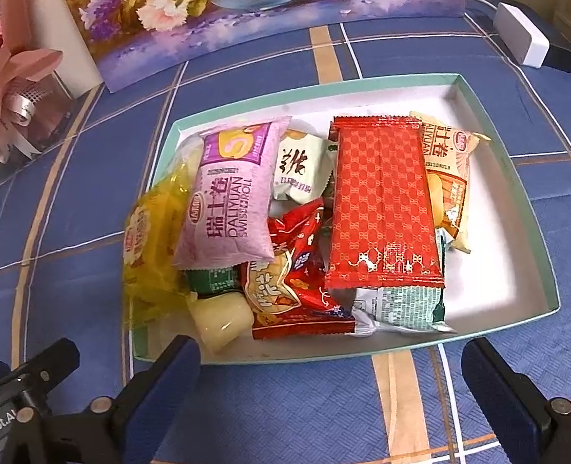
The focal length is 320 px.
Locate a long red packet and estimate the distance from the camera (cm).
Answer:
(382, 202), 16.4 cm

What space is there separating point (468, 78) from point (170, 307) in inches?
14.16

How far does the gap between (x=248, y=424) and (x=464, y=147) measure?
239 mm

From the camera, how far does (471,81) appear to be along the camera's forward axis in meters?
0.271

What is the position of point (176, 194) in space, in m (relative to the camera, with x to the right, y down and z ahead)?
(-0.078, -0.027, 0.214)

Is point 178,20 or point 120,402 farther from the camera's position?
point 178,20

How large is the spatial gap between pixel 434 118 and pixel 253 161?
14.6cm

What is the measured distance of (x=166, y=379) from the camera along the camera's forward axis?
8.3cm

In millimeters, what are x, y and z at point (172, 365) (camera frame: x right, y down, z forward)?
(-36, 41, 87)

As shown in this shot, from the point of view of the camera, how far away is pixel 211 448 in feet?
0.592

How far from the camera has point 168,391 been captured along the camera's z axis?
8.3 cm

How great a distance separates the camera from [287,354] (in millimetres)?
198

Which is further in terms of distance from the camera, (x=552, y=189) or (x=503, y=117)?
(x=503, y=117)

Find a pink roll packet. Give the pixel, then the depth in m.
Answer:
[231,197], 0.167 m

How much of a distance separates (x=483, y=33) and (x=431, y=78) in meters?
0.204

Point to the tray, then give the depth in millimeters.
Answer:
[497, 226], 195 millimeters

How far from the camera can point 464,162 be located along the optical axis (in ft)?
0.601

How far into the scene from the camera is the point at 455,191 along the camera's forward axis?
0.182m

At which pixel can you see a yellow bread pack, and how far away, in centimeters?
[151, 243], 18.4 centimeters

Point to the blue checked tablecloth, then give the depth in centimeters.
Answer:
(426, 448), 14.7 centimeters

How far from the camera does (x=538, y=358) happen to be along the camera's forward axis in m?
0.147

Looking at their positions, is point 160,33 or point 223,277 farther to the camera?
point 160,33
